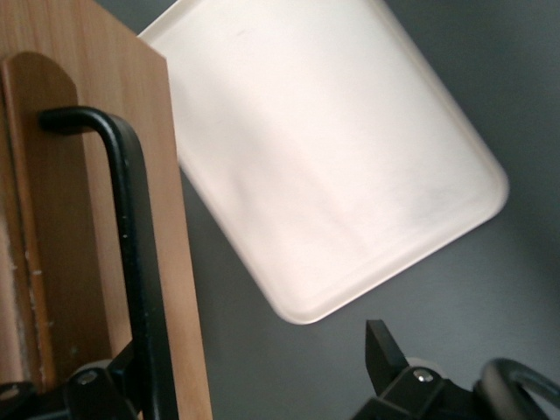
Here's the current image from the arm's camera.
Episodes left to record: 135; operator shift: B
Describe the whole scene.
A pale, rectangular tray lies on a plain grey surface. To the left is a wooden piece with a black bar handle, and black gripper parts show along the bottom edge.
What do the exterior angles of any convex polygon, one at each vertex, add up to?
360 degrees
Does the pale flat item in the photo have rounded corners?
Yes, its visible corners are rounded.
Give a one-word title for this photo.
Workspace
Which one's further back, point (275,139) or point (413,375)?
point (275,139)
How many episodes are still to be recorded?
There are 135 episodes left to record.
